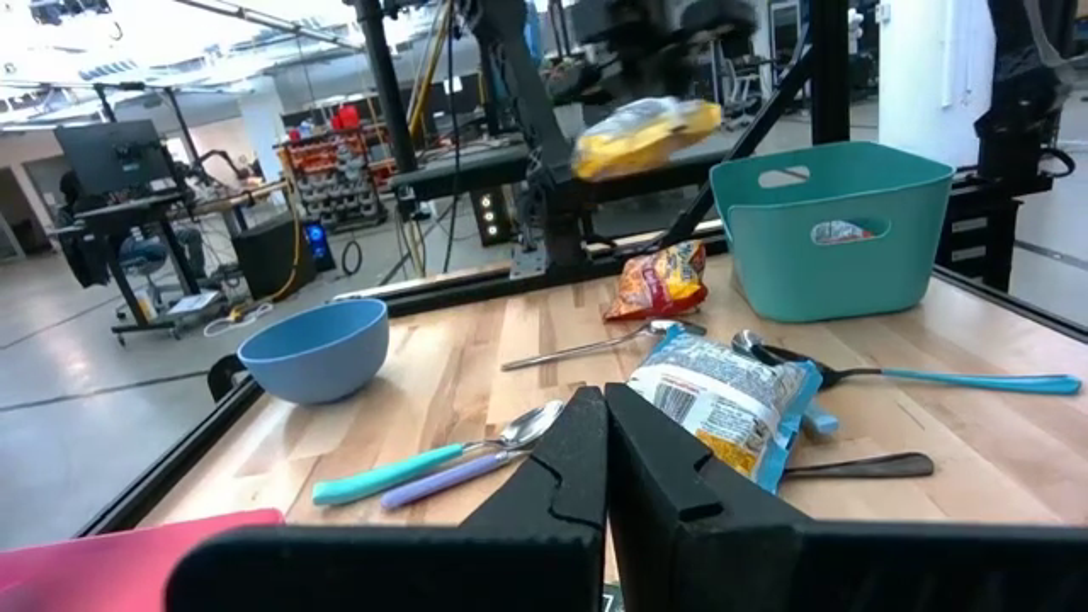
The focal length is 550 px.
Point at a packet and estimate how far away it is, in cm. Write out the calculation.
Pixel: (735, 400)
Edges: (640, 365), (798, 431)
Size in the image = sqrt((798 - 640)**2 + (431 - 365)**2) = 171 px
True size ~ 10.5 cm
Distance from the camera = focal length * true size / size in the image = 550 * 10.5 / 171 = 33.8 cm
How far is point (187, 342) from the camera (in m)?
3.15
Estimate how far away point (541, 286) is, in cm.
73.1
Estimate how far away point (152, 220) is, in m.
3.17
